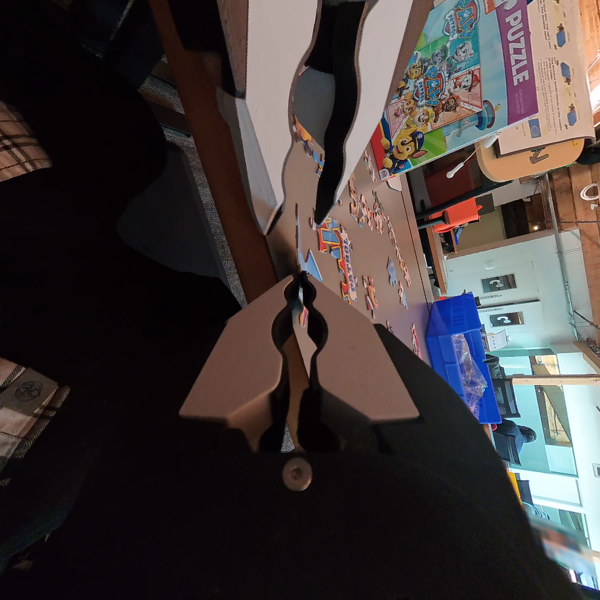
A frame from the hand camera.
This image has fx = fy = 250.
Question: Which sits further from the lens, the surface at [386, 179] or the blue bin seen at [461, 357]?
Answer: The blue bin seen at [461, 357] is more distant.

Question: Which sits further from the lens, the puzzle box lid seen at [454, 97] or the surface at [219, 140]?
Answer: The puzzle box lid seen at [454, 97] is more distant.

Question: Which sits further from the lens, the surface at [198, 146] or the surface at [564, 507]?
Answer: The surface at [564, 507] is more distant.

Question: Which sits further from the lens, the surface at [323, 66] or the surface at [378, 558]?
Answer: The surface at [323, 66] is more distant.

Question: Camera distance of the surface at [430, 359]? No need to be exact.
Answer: About 55cm from the camera.

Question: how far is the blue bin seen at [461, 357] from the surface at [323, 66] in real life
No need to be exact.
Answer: It comes to 61cm.

